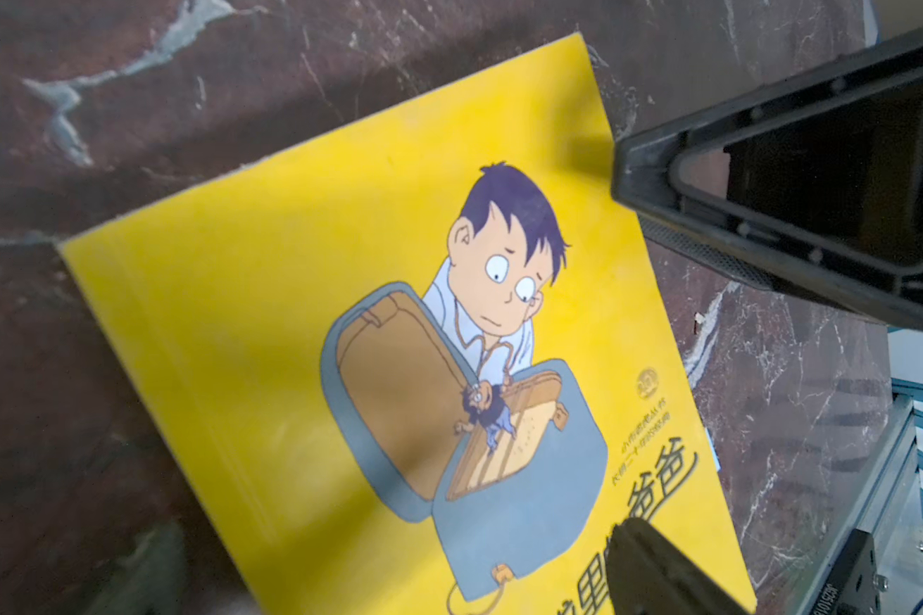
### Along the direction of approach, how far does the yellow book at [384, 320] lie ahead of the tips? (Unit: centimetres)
Something like 3.1 cm.

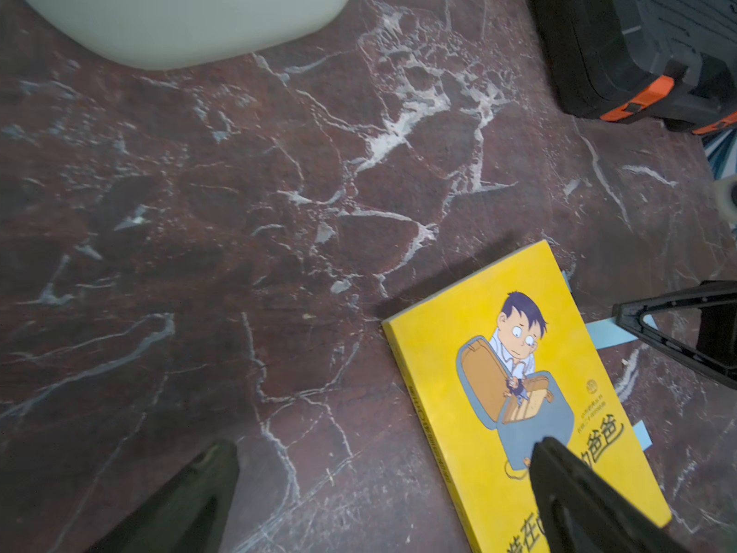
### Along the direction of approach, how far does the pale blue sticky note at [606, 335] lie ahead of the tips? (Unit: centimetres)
Something like 16.9 cm.

